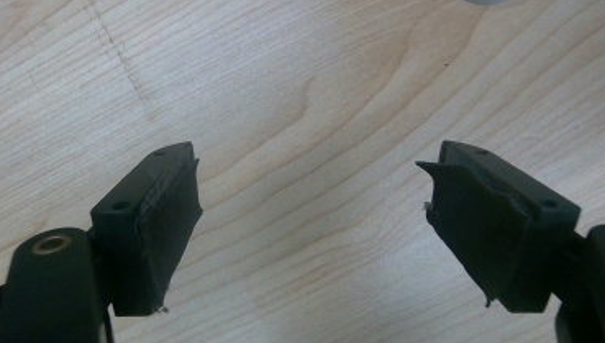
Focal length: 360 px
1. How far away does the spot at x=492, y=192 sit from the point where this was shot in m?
0.082 m
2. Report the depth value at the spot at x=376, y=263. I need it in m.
0.159 m
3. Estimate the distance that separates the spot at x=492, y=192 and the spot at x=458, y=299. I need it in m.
0.096 m
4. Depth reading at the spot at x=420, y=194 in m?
0.161 m
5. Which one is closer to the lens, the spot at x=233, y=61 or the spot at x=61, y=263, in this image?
The spot at x=61, y=263
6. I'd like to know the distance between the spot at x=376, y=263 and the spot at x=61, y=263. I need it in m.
0.125 m
